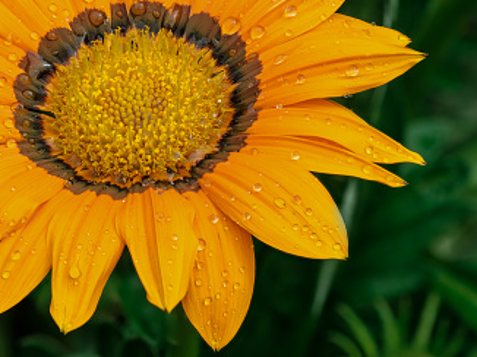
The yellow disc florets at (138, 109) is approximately three centimetres in width.
